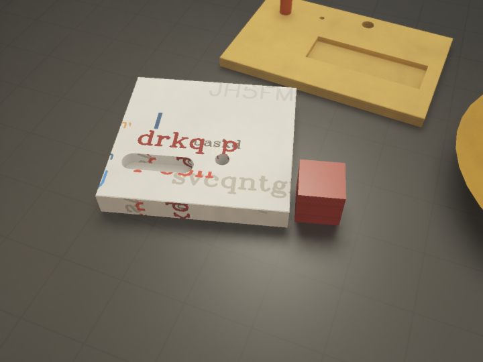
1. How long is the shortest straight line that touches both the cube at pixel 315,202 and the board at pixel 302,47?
0.09 metres
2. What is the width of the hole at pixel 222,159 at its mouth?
0.01 metres
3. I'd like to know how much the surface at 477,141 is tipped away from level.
31°
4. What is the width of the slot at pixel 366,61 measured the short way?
0.03 metres
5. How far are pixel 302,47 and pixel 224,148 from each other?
0.14 metres
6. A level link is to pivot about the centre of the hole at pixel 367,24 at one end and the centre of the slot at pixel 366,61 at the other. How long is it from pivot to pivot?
0.05 metres
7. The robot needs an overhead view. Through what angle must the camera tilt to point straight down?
39°
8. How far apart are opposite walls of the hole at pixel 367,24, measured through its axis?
0.01 metres
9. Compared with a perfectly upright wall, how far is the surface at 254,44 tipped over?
90°
